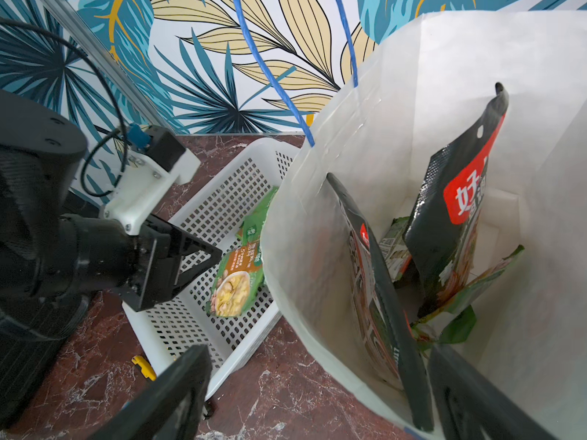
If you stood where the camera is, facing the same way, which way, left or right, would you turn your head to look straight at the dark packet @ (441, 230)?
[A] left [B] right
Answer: [B] right
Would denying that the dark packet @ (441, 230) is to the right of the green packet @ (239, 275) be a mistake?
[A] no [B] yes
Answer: [B] yes
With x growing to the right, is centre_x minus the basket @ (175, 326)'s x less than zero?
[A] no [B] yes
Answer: [A] no
